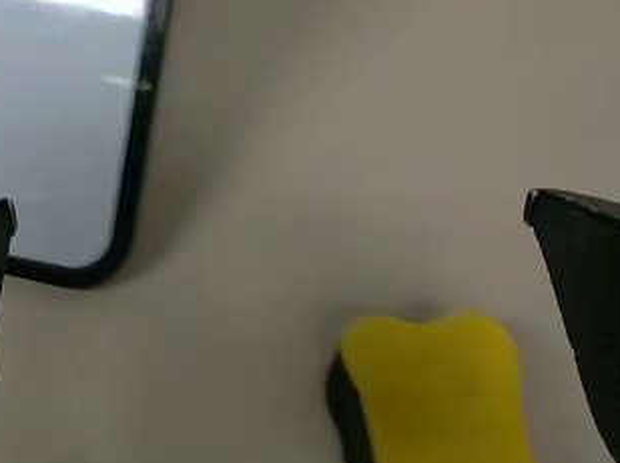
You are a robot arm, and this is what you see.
distance from camera to the spot at <243, 183>? Measure in cm. No need to be exact. Reply in plain English. Answer: Around 20 centimetres.
From the spot at <380, 323>, how far is the spot at <161, 271>? Measure in cm. No need to be exact. Reply in plain English. Answer: Approximately 5 centimetres.
Need depth of the spot at <59, 275> from the camera. Measure in cm. No need to be exact. Reply in plain English. Answer: The depth is 19 centimetres.
From where this photo was taken, how far away is the spot at <105, 161>? Measure in cm. No need to be exact. Reply in plain English. Answer: Roughly 19 centimetres from the viewpoint.
please estimate depth for the spot at <380, 323>
Measure in cm. No need to be exact. Reply in plain English. Answer: Approximately 18 centimetres.
What's the depth to the spot at <161, 271>? Measure in cm. No need to be exact. Reply in plain English. Answer: Maybe 19 centimetres.
How far would I have to move to get from the spot at <55, 261> to the spot at <105, 161> in a straight line? Measure in cm. No need to be exact. Reply in plain English. Answer: About 3 centimetres apart.
In this picture, how far from the camera is the spot at <400, 447>? Measure in cm. No need to be exact. Reply in plain English. Answer: It's 17 centimetres away.
